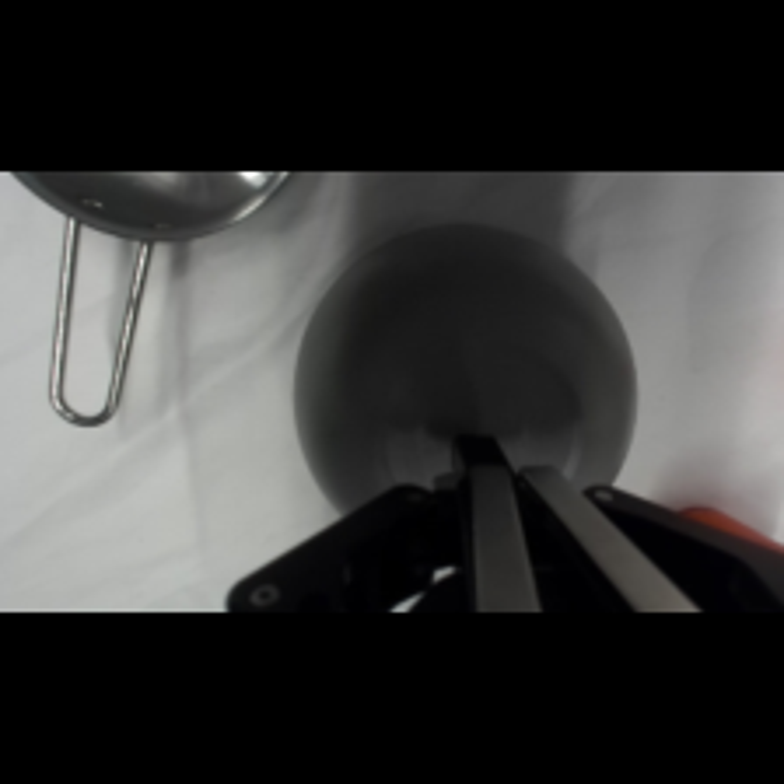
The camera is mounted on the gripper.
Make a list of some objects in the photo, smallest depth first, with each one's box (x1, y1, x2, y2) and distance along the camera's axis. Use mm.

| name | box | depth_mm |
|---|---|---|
| dark gray bowl | [294, 228, 637, 511] | 164 |
| stainless steel pan | [14, 172, 287, 427] | 185 |
| orange object | [682, 508, 784, 553] | 245 |

